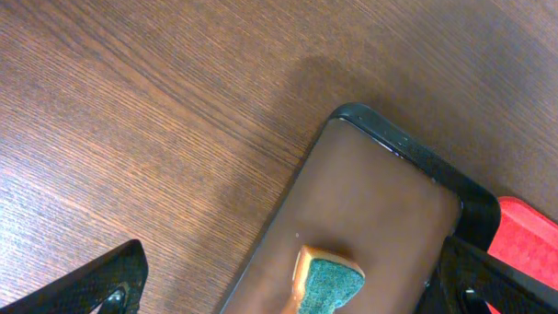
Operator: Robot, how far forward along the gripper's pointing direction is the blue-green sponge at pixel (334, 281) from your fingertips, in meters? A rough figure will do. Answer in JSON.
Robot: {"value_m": 0.10}
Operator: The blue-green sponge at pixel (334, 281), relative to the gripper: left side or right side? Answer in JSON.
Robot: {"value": "right"}
